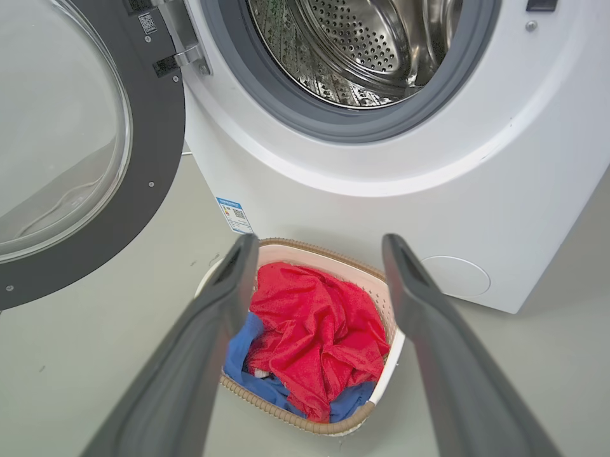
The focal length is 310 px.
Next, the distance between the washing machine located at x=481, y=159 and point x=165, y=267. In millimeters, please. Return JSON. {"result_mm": 707}
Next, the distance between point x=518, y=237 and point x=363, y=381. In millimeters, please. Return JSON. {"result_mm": 280}
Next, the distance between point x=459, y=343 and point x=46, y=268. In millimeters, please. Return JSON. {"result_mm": 506}
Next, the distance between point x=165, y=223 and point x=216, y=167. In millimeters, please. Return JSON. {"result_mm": 382}
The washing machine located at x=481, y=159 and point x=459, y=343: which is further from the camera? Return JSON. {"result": "washing machine located at x=481, y=159"}
